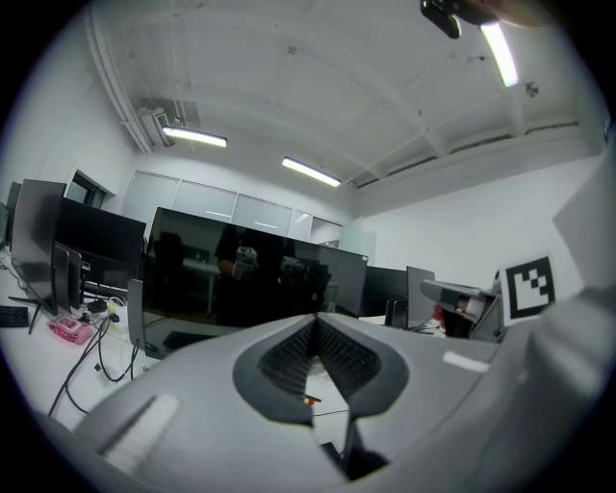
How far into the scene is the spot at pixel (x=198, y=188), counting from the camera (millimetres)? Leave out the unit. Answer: 2217
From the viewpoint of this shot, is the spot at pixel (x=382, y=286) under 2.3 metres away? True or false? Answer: true
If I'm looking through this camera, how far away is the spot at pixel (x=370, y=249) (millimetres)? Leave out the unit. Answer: 3076
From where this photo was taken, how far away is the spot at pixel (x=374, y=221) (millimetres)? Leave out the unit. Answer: 3109
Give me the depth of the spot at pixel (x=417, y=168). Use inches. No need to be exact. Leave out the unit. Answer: 90
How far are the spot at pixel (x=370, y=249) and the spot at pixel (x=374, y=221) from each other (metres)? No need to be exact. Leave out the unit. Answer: 0.65
